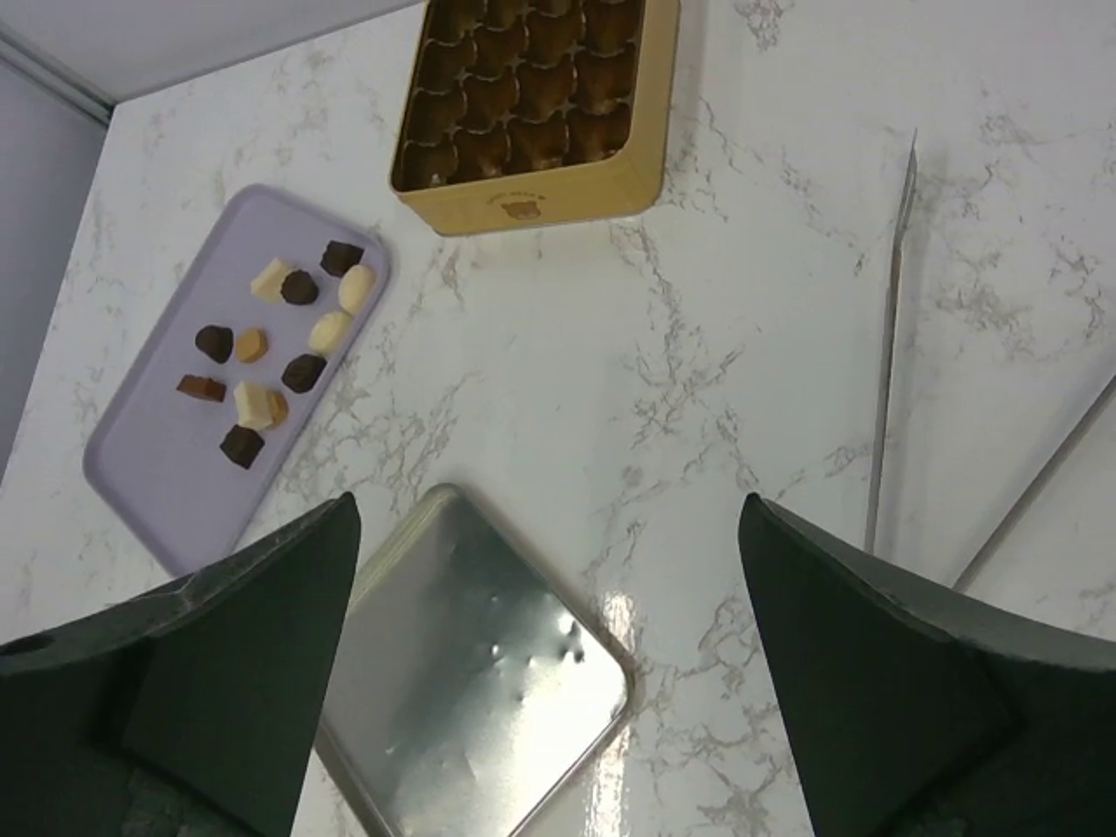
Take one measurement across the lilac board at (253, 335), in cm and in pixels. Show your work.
Actual size ≈ 31.1 cm
Opposite edges: (136, 536), (324, 214)
Size in the image = sqrt((324 - 136)^2 + (536 - 214)^2) = 373 px
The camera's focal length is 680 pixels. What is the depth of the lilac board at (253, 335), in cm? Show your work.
Depth = focal length * actual size / size in the image = 680 * 31.1 / 373 = 56.7 cm
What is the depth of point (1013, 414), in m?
0.327
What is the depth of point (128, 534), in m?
0.578
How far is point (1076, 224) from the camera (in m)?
0.338
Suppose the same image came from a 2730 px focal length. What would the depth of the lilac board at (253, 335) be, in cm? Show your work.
Depth = focal length * actual size / size in the image = 2730 * 31.1 / 373 = 227.6 cm
